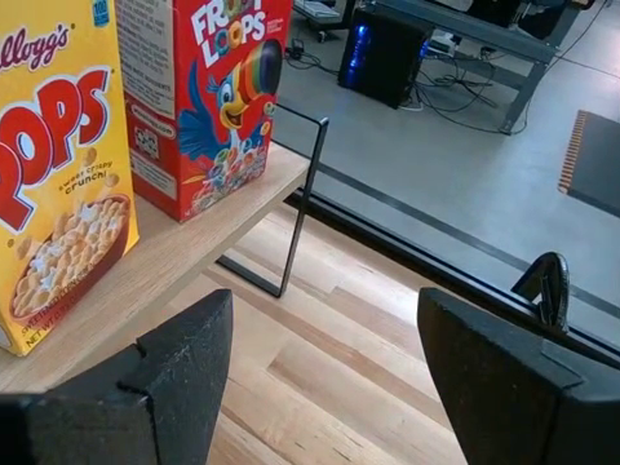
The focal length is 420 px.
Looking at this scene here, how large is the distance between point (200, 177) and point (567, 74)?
192.81 inches

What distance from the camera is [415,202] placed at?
7.017 feet

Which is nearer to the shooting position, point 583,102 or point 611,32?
point 583,102

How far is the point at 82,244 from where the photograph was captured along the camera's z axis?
0.152 m

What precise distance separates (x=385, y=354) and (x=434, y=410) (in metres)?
0.055

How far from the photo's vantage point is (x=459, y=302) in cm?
9.5

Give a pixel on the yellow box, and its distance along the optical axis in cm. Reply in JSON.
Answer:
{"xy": [13, 194], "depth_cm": 11.5}

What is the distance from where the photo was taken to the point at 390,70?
2860 mm

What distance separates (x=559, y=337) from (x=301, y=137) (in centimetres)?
200.6

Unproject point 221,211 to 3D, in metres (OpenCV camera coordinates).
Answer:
(-0.048, -0.012, 0.224)

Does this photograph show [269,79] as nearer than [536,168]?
Yes

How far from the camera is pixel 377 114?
2.795 m

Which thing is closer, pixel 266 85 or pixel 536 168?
pixel 266 85

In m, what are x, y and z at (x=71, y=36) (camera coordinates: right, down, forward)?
(-0.068, -0.056, 0.115)

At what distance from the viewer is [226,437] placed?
0.918 ft

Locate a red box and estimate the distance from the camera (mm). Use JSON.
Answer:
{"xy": [207, 89], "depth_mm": 172}

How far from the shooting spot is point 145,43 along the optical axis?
0.148 metres

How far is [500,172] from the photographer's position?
2.525 metres

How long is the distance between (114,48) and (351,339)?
290 mm
